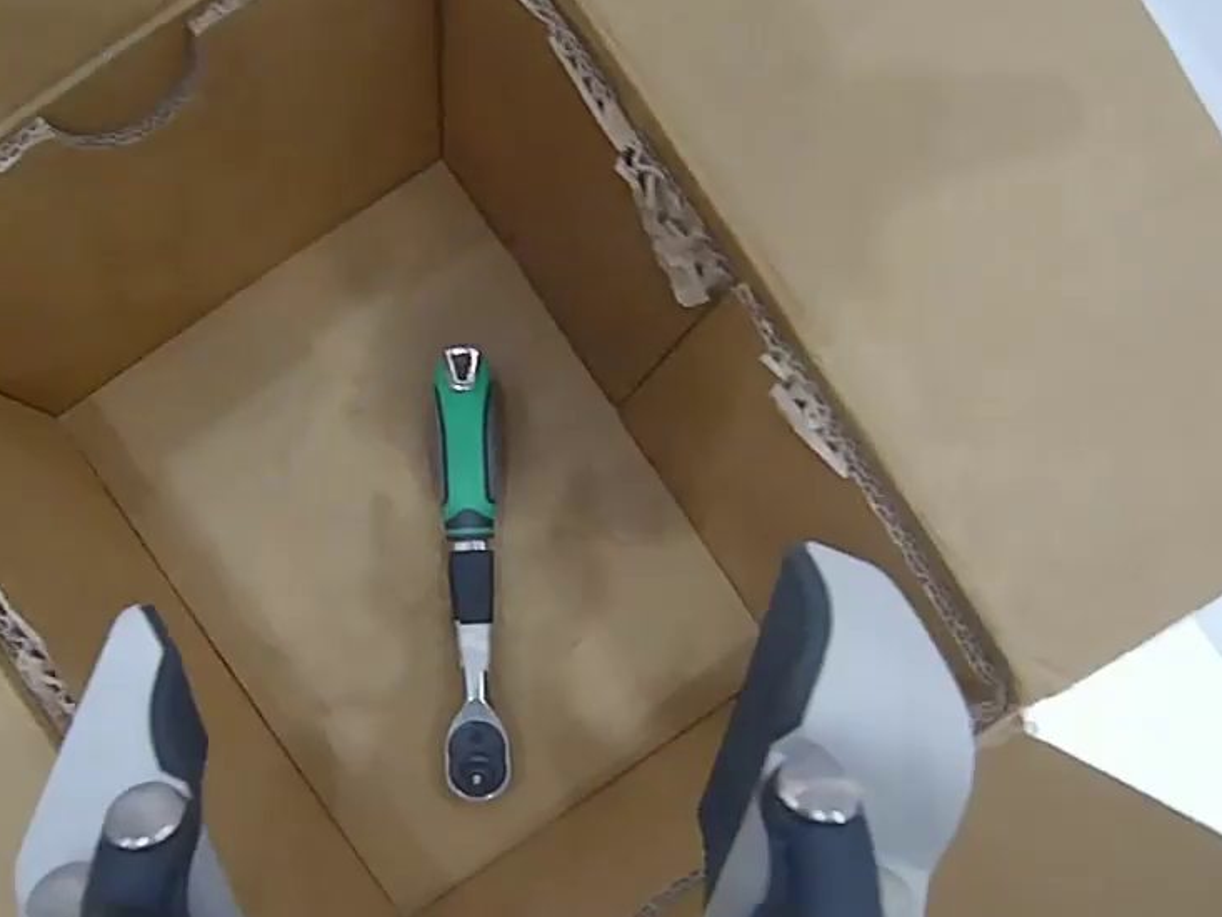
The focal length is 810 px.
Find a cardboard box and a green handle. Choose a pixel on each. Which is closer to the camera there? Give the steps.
Cardboard box: at (102, 64), depth ≈ 22.2 cm
Green handle: at (465, 394), depth ≈ 34.5 cm
Comparison: 22.2 < 34.5
Answer: cardboard box
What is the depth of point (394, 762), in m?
0.377
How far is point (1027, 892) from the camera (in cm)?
20.9
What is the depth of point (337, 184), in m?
0.345
